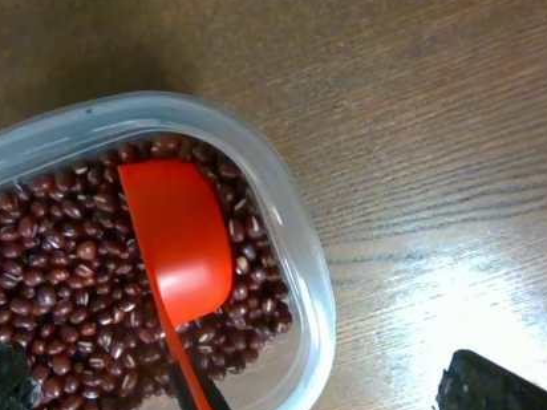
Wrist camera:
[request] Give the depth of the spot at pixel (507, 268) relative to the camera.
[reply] About 21.3 cm.
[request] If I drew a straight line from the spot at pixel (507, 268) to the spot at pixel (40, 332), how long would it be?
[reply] About 20.6 cm.
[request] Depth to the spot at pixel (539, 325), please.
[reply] About 22.1 cm.
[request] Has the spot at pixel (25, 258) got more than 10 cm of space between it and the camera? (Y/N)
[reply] Y.
